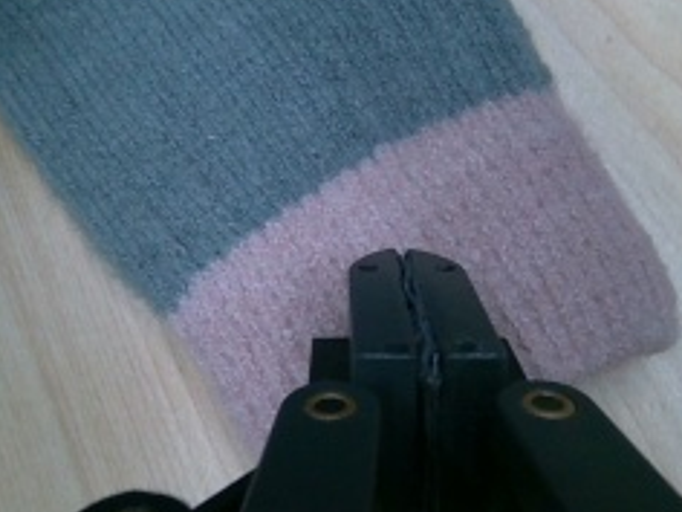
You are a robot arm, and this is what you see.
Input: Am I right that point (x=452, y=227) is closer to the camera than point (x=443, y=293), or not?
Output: no
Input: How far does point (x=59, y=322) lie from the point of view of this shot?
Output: 5.1 inches
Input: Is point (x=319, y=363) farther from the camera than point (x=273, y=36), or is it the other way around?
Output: point (x=273, y=36)
